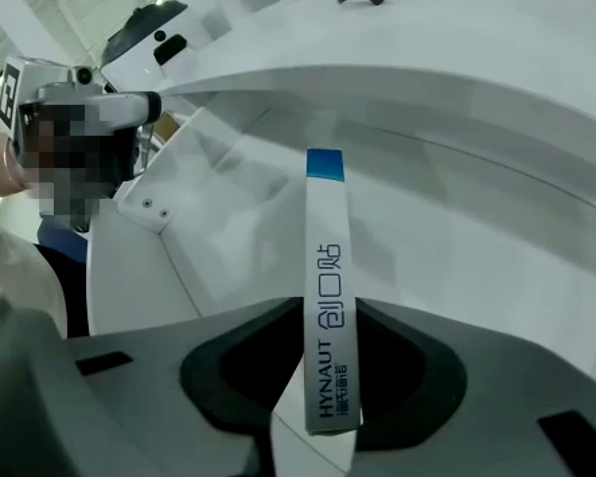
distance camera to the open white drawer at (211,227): 25.3 cm.
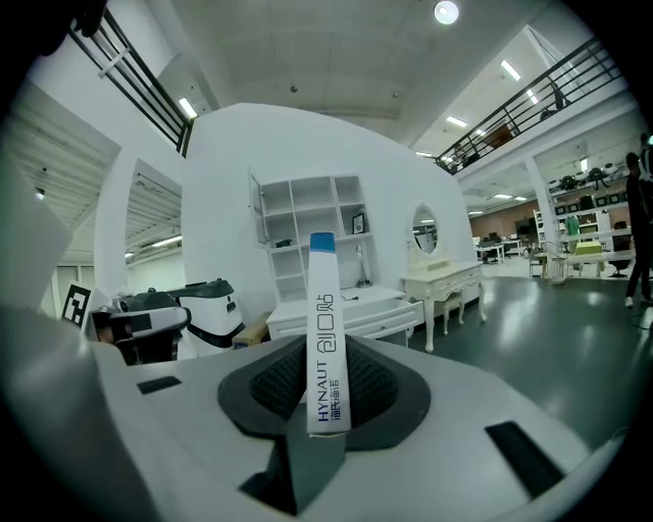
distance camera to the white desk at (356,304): 101.6 cm.
